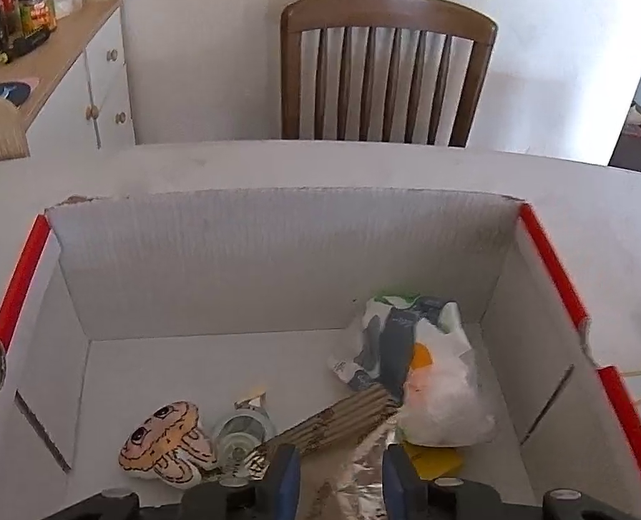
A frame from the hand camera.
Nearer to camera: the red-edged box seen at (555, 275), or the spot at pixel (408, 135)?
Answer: The red-edged box seen at (555, 275)
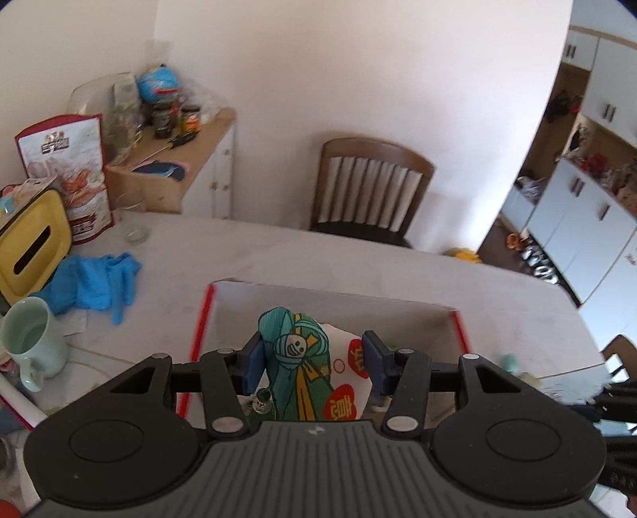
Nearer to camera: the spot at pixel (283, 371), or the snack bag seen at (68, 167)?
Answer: The spot at pixel (283, 371)
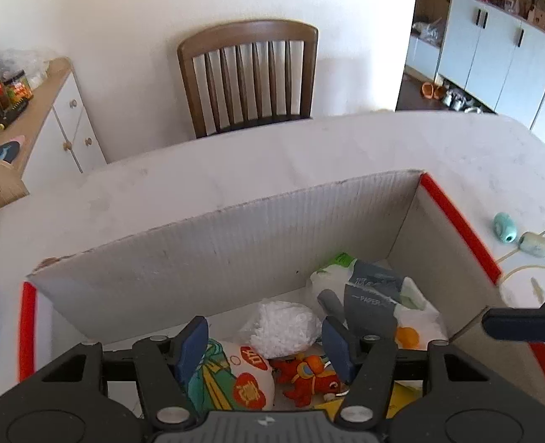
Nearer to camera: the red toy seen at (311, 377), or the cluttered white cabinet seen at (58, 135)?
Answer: The red toy
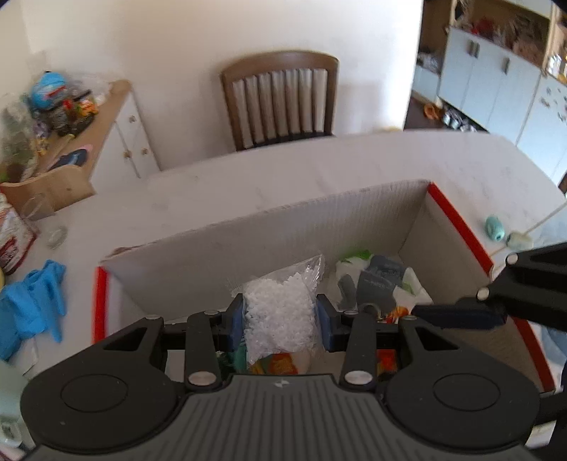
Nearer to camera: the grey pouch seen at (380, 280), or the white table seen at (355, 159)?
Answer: The grey pouch
